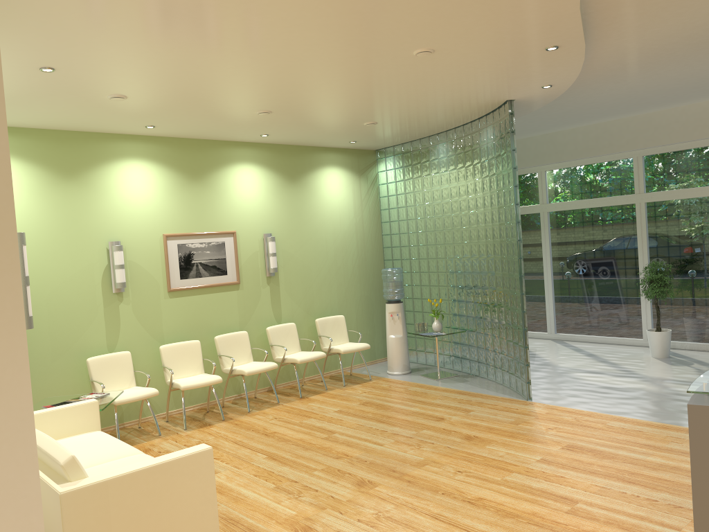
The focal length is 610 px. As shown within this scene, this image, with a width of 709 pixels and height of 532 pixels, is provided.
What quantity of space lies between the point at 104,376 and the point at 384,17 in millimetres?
4848

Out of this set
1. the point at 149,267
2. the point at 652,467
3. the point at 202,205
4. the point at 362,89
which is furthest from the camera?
the point at 202,205

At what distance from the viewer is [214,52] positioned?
175 inches

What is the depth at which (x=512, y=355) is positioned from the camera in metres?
7.30

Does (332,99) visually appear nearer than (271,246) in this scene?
Yes

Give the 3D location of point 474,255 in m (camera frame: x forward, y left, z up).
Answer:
(8.08, -1.58, 0.13)

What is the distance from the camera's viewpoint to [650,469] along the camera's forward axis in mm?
4728

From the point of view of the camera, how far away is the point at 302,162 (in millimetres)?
8784

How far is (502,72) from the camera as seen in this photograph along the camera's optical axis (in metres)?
5.58

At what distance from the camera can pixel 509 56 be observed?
5.09 m

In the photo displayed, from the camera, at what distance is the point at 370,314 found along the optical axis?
31.4 feet

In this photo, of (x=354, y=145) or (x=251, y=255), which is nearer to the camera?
(x=251, y=255)

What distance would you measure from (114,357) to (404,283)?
441 cm

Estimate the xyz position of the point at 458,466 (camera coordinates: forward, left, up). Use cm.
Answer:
(507, -86, -166)

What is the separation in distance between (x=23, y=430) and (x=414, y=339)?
717 cm

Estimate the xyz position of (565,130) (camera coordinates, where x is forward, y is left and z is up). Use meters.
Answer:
(10.03, -3.44, 2.21)

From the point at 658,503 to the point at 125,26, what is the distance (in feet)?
15.3

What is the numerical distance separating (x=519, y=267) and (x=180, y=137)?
434 centimetres

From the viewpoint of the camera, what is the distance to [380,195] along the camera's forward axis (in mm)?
9733

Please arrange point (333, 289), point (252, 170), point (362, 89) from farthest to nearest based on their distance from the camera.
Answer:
point (333, 289) → point (252, 170) → point (362, 89)

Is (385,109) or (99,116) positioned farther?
(385,109)

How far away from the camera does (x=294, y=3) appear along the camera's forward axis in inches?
144

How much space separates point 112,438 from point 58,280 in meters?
2.46
